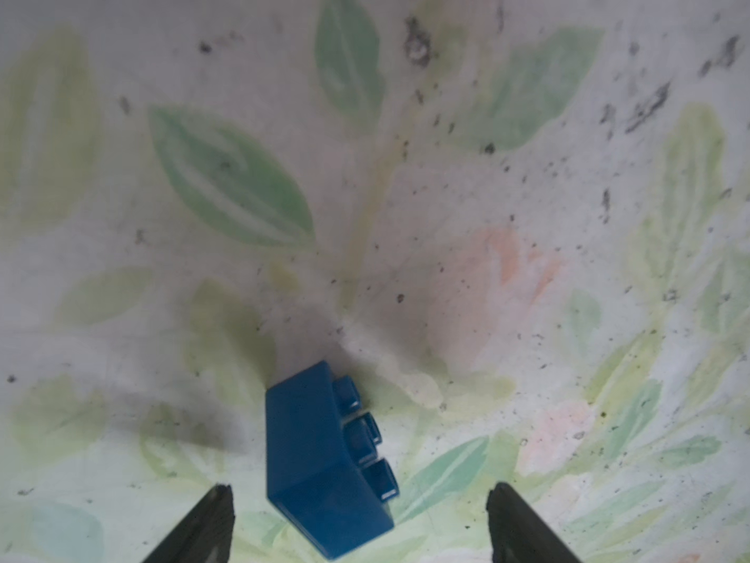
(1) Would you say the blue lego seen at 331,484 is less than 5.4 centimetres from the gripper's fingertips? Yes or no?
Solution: yes
